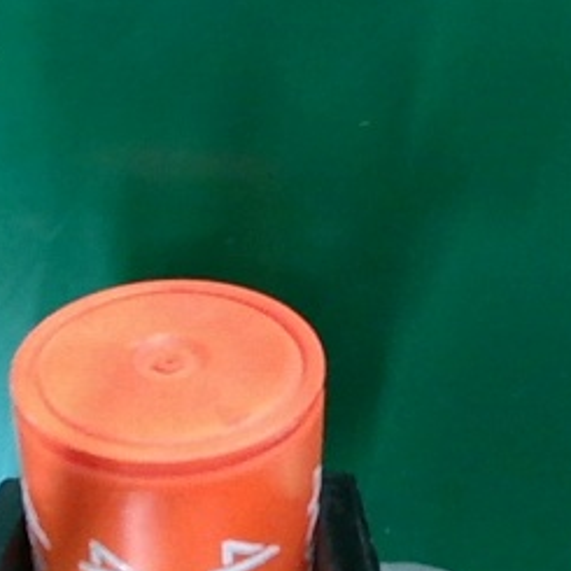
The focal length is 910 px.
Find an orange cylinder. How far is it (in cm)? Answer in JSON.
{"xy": [164, 395], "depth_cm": 13.1}
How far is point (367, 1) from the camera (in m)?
0.17
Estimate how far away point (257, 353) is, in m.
0.14
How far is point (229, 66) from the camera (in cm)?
17.0
